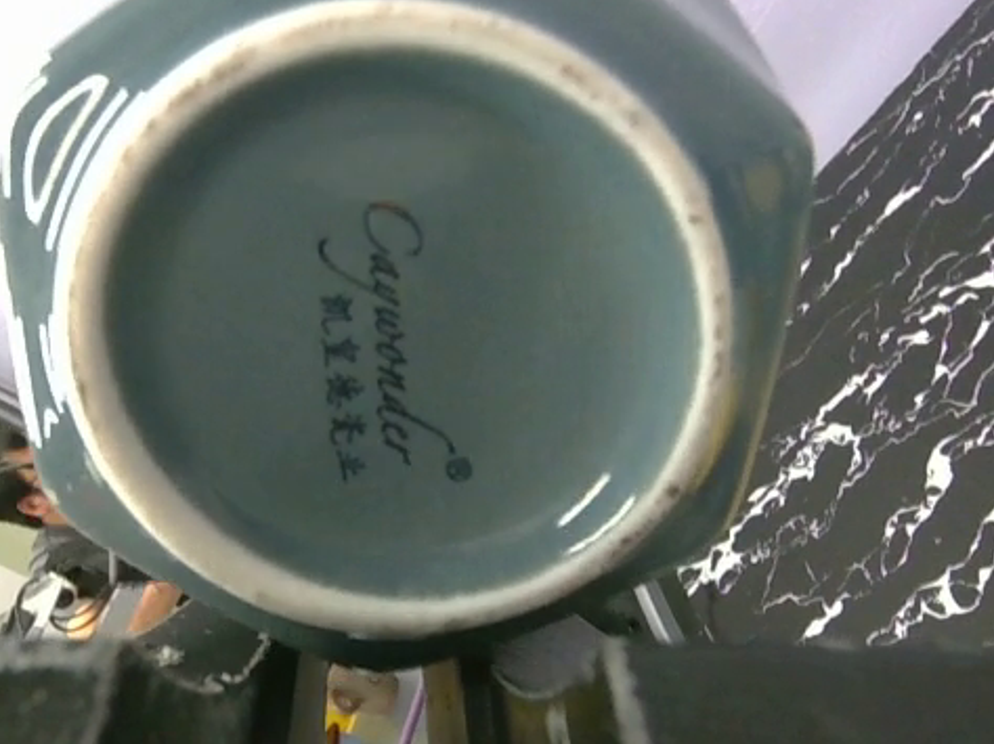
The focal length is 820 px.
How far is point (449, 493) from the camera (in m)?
0.083
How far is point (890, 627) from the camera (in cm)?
44.4
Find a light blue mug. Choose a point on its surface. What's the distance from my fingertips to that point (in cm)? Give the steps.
Where the fingertips would meet: pixel (376, 495), depth ≈ 14.9 cm
Light blue mug: pixel (407, 181), depth ≈ 7.5 cm
Ahead = object depth - fingertip depth = 7.5 - 14.9 = -7.4 cm
Right of the fingertips ≈ 0.4 cm
Down from the fingertips ≈ -3.8 cm
Distance = √(ahead² + right² + down²) = √((-7.4)² + 0.4² + (-3.8)²) = 8.3 cm
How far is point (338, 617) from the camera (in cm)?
7.8
